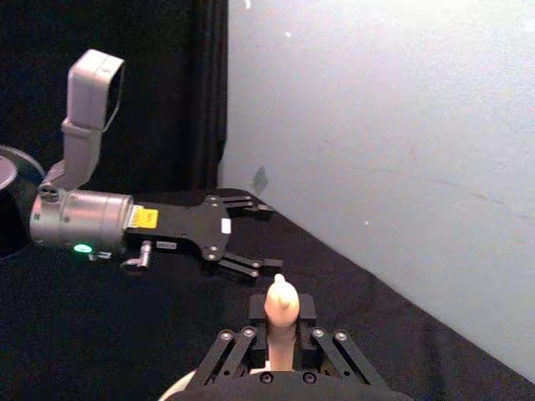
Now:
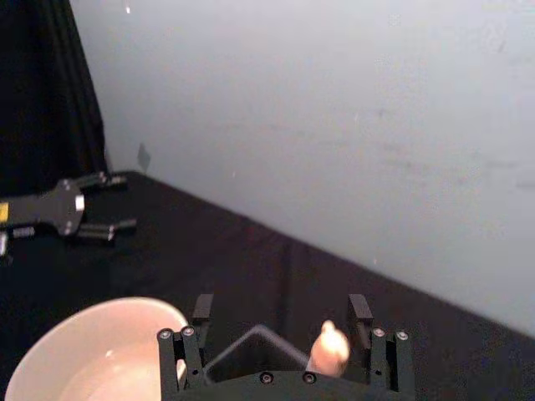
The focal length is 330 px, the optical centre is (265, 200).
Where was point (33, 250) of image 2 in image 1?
hidden
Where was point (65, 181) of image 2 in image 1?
[212, 198]
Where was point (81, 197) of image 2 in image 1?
[228, 219]
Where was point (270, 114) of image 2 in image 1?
[441, 164]
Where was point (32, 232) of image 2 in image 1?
[173, 248]
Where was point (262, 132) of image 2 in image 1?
[423, 183]
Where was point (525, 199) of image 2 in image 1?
out of view
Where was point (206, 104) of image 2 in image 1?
[353, 139]
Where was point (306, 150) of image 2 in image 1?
[484, 217]
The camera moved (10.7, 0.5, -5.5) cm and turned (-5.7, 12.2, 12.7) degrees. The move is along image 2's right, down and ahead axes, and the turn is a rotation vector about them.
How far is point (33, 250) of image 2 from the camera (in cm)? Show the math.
Same point in image 1: hidden, so can't triangulate
Depth by eye ≈ 53.3 cm
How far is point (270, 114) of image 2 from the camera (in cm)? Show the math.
Same point in image 1: (441, 164)
Lens distortion: small
With the camera's turn undone = (441, 164) rotated by (5.7, -12.2, -12.7) degrees = (347, 106)
Disparity in x = 347 - 270 = 77 px
Pixels from centre = 347 - 265 = 82 px
Depth = (focal length * move right - pixels from centre * move ahead) / disparity = (330 * 10.7 - 82 * (-5.5)) / 77 = (3531 - (-451)) / 77 = 3982 / 77 = 51.7 cm
